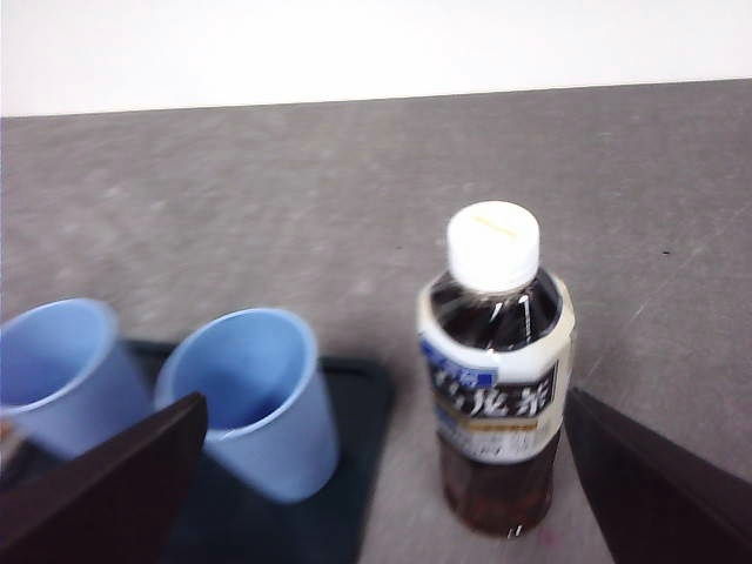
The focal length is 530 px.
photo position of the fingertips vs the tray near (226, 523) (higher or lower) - higher
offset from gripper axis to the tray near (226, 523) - 0.098 meters left, 0.185 meters down
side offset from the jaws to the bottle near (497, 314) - 0.037 meters right
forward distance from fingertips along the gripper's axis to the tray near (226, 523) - 0.146 meters
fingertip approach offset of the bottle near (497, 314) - 0.060 meters
